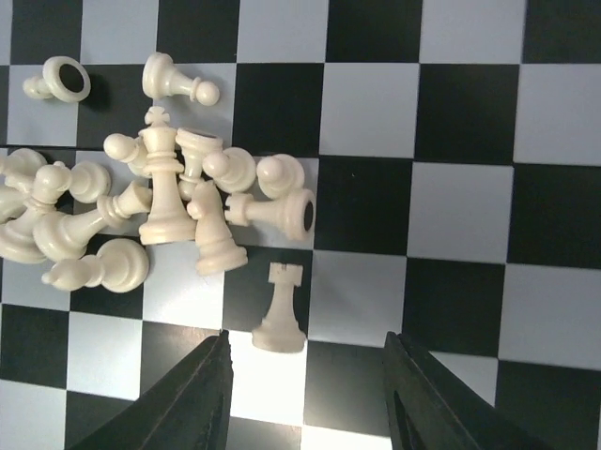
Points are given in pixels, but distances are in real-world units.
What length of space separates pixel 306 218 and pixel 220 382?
54 millimetres

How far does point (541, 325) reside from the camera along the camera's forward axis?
0.384ft

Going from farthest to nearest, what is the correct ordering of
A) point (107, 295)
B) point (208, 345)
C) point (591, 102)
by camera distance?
point (107, 295) → point (591, 102) → point (208, 345)

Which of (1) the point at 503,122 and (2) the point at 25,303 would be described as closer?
(1) the point at 503,122

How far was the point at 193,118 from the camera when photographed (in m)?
0.133

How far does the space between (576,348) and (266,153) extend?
12.0 cm

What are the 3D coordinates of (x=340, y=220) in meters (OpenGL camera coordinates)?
(0.015, 0.002, -0.126)

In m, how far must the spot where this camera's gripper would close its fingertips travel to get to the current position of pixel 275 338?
0.024

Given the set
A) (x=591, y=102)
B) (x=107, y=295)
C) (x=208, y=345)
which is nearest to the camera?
(x=208, y=345)

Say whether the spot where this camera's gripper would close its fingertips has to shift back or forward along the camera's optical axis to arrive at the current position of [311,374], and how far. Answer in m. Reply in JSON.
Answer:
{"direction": "forward", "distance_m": 0.033}

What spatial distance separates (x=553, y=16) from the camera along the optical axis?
0.376 feet

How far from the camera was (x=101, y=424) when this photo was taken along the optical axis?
14.2cm

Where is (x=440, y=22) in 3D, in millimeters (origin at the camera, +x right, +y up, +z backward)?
(47, 67, -120)

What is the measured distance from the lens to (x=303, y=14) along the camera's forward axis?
126 mm

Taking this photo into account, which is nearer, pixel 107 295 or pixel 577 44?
pixel 577 44

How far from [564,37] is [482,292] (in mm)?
84

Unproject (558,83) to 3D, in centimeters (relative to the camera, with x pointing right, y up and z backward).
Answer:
(8.3, 4.5, -11.5)

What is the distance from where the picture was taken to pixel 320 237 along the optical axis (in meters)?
0.127

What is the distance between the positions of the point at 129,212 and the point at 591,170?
0.501 ft

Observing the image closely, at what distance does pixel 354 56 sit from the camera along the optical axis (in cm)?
12.4

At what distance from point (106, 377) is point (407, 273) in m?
0.120

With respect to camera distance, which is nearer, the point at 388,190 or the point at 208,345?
the point at 208,345

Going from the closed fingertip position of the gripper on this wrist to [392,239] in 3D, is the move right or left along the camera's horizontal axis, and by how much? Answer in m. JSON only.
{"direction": "right", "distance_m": 0.029}

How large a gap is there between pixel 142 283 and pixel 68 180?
4.4 centimetres

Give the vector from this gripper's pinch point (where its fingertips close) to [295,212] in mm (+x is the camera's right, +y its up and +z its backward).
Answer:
(-3, 37, -15)

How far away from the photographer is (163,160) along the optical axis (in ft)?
0.394

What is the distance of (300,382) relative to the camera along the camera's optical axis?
0.129 metres
